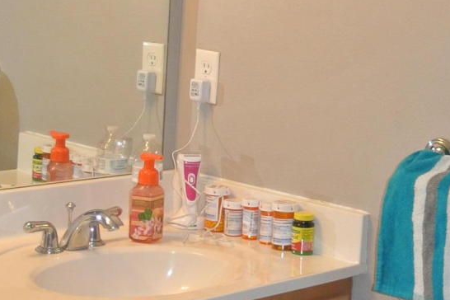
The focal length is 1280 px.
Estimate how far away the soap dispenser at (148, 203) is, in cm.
266.9
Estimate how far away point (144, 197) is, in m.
2.636
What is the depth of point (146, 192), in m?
2.636
